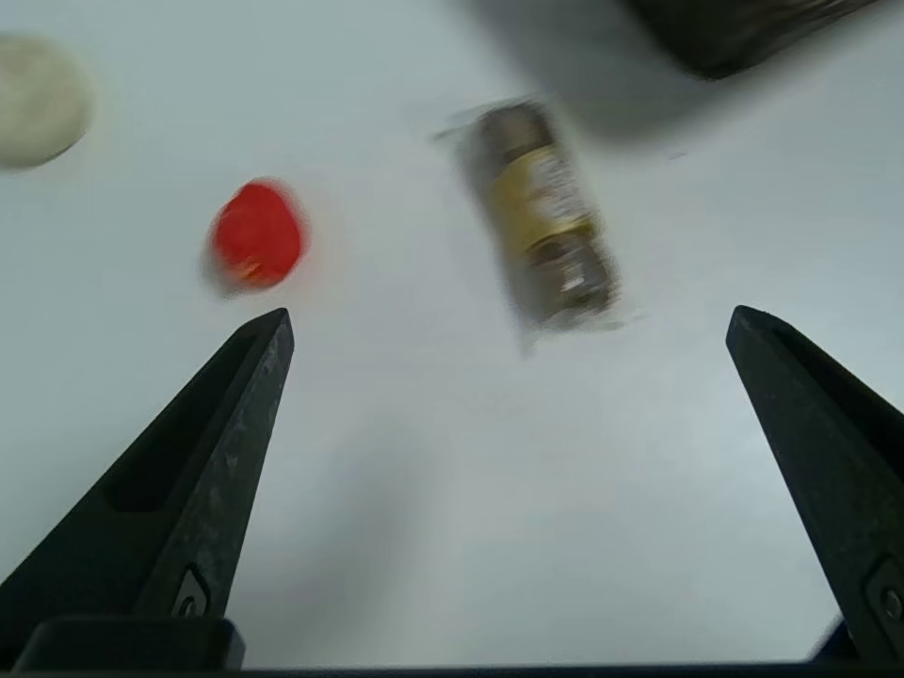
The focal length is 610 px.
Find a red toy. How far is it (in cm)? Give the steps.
Position in the image: (257, 227)
Edges: (234, 196), (285, 276)
Apparent size = √((285 - 234)² + (276 - 196)²) = 95 px
Physical size ≈ 4.6 cm
Distance from the camera = focal length × physical size / apparent size = 610 × 4.6 / 95 = 29.5 cm
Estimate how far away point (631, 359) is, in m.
0.317
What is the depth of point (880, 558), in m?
0.079
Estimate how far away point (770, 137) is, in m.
0.343
